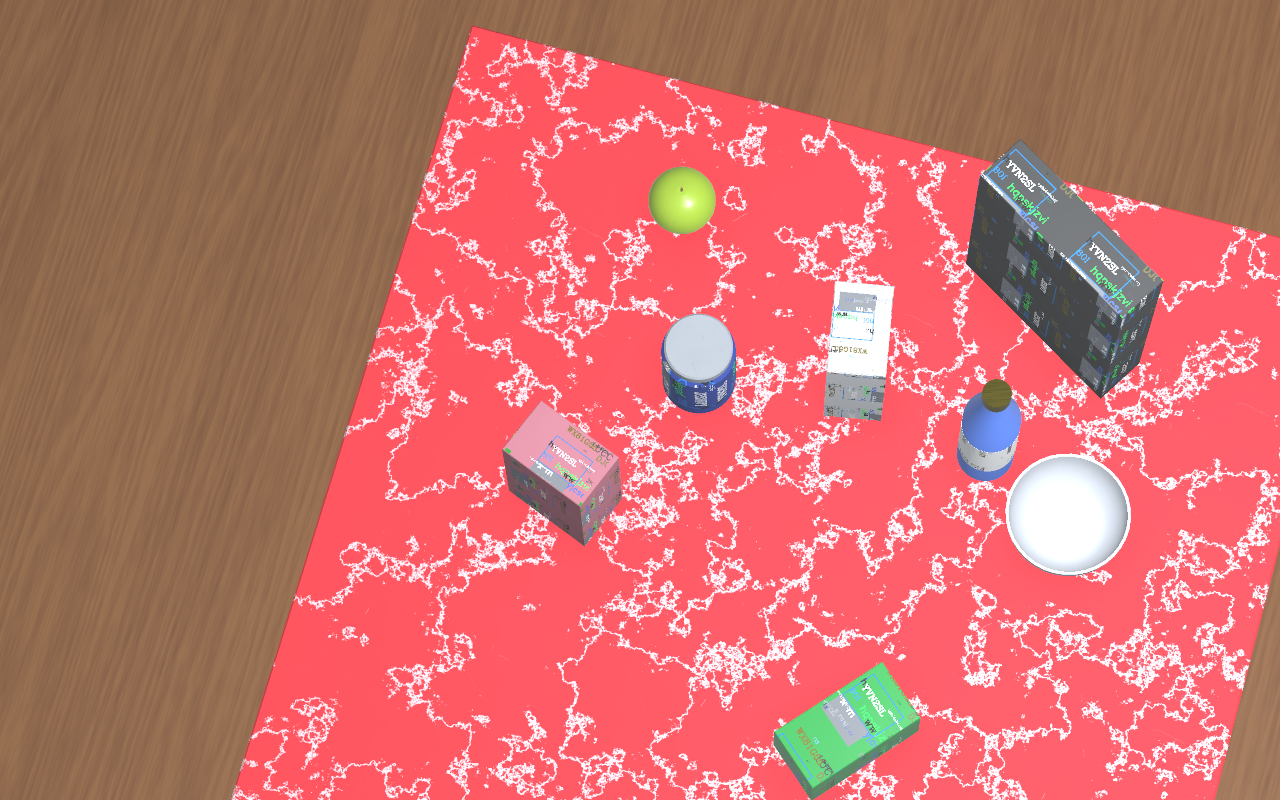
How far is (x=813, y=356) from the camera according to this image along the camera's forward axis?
509.4cm

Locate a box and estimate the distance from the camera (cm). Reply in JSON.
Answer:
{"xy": [846, 731], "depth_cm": 491.5}

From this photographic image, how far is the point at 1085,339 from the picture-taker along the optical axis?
495.7 centimetres

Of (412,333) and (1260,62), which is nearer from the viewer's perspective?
(412,333)

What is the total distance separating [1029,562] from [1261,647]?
104.6 centimetres

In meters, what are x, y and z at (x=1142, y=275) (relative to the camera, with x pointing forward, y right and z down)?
(4.803, 0.499, -0.124)

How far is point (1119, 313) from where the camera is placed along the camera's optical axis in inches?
188.69

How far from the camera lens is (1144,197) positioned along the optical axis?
6.113 meters

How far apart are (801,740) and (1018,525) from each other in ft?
1.088

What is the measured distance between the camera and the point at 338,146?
20.179 ft

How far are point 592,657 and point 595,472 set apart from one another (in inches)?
8.94

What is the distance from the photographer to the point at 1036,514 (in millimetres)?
5037

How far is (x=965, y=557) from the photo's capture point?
16.507 ft

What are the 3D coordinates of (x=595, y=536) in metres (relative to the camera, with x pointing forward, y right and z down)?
(5.045, -0.046, 0.142)

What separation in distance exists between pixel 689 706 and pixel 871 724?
0.200 m

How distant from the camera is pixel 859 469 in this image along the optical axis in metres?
5.059

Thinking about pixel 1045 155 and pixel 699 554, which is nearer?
pixel 699 554

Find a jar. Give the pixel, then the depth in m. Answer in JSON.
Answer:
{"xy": [698, 363], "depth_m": 4.964}

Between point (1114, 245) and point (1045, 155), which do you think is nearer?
point (1114, 245)
